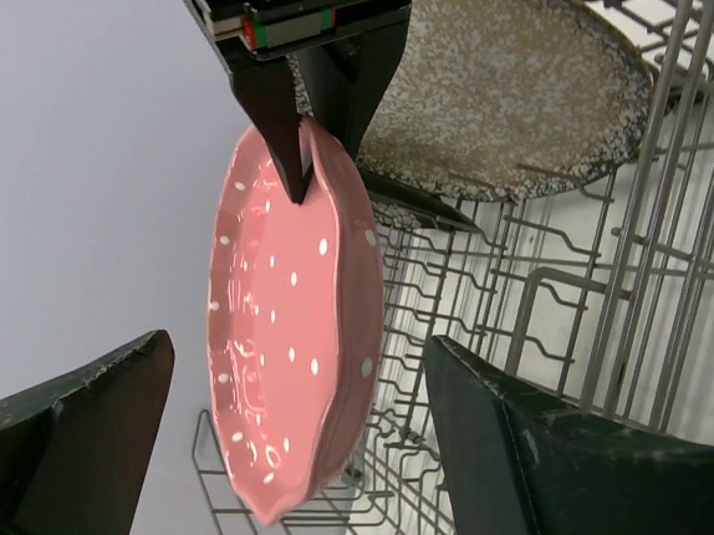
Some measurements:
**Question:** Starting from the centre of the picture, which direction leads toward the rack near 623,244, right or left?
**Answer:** right

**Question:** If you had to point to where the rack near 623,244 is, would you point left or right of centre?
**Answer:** right

